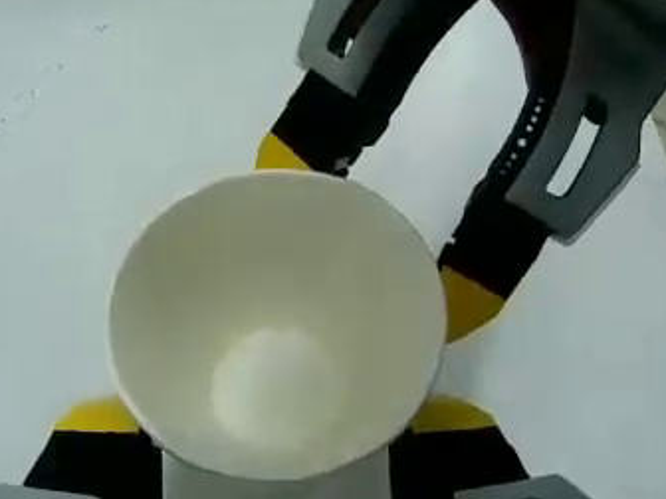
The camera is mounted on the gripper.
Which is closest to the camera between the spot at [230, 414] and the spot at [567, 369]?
spot at [230, 414]
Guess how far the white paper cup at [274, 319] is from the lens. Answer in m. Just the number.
0.104
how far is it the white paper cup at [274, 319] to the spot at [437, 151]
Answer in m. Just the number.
0.218
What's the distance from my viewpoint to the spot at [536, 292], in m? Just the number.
0.229
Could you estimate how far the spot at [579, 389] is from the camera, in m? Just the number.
0.197
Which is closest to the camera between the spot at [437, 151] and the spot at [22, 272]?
spot at [22, 272]
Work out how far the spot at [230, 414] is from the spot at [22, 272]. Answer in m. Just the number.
0.210
